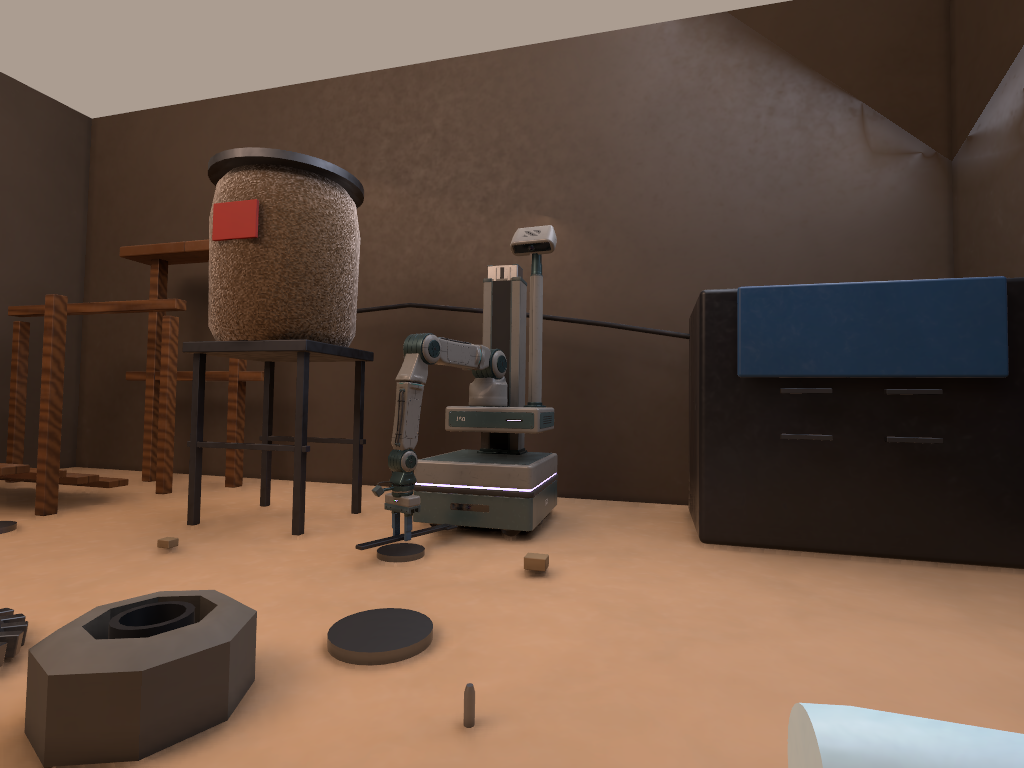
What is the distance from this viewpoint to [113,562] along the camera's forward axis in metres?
1.44

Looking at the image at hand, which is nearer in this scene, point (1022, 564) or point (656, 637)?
point (656, 637)

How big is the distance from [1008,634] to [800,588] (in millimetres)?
380

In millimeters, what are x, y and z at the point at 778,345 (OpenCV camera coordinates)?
(830, -120, 1621)

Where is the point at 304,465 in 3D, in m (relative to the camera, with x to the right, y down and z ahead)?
(-0.707, 0.278, 1.774)

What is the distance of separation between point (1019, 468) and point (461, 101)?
2.76 m

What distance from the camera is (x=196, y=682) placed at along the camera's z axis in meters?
0.71

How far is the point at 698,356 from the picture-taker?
1.78m

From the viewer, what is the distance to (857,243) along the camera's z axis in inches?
88.60

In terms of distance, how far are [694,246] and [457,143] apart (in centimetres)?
134.5

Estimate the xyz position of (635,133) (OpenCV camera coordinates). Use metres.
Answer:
(0.597, -1.211, 2.517)

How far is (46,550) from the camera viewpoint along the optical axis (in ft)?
5.05

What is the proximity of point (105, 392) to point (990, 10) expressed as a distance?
480.8 centimetres

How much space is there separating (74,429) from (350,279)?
8.817 feet

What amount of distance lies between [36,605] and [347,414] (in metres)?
1.76

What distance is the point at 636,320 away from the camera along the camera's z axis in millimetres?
2481

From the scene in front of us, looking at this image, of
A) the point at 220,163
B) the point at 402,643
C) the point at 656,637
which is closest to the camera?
the point at 402,643

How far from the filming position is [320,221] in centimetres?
185.1

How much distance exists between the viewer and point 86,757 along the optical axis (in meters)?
0.65

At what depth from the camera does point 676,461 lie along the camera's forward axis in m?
2.41

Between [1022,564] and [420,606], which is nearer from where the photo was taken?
[420,606]

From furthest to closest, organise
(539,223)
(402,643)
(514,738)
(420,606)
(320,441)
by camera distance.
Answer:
(539,223) > (320,441) > (420,606) > (402,643) > (514,738)
